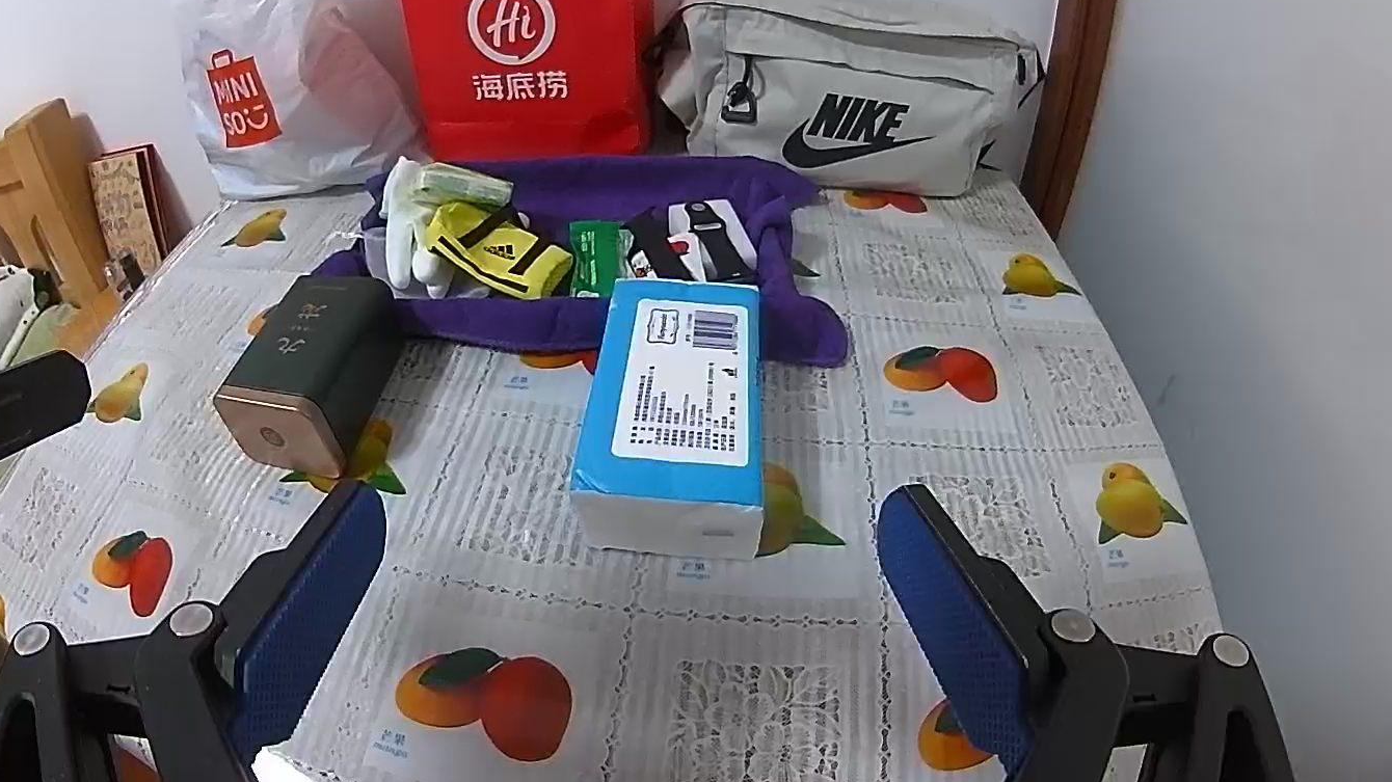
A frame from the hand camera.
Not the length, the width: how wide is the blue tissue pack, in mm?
about 87 millimeters
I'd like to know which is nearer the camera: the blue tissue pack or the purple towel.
the blue tissue pack
